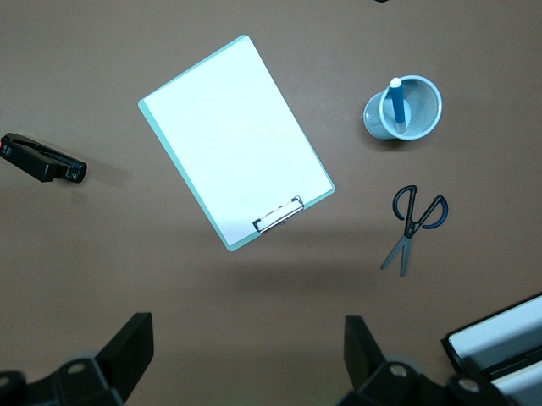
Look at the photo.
scissors pixel = (412, 223)
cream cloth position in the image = no cream cloth in this image
